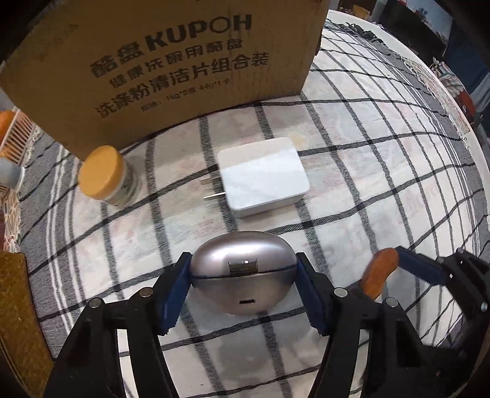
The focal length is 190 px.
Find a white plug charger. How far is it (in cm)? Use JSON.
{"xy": [262, 174], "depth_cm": 11.6}
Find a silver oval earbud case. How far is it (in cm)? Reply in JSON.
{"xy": [245, 271], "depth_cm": 9.1}
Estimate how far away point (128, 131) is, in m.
0.130
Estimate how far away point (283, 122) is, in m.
0.153
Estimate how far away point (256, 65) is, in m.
0.112
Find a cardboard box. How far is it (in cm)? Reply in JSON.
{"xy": [113, 72], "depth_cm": 7.2}
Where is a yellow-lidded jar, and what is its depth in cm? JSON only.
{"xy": [107, 178], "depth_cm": 10.0}
